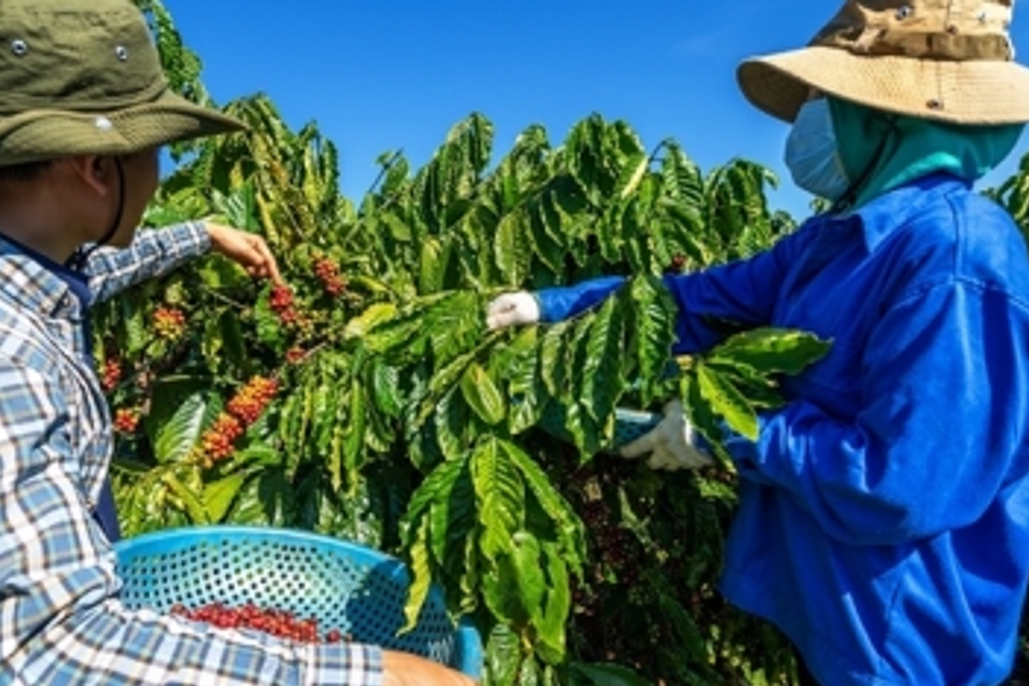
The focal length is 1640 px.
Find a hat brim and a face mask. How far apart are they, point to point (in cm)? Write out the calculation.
Hat brim: pixel (13, 139), depth ≈ 155.6 cm
Face mask: pixel (816, 153), depth ≈ 215.9 cm
Gap in the image plane ≈ 90.1 cm
Depth gap = 215.9 − 155.6 = 60.3 cm
Distance = √(gap in the image plane² + depth gap²) = √(90.1² + 60.3²) = 108.4 cm
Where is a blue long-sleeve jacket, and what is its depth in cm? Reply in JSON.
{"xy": [889, 447], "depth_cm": 186.4}
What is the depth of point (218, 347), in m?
2.71
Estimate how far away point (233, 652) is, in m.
1.50
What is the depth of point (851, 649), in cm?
204.1
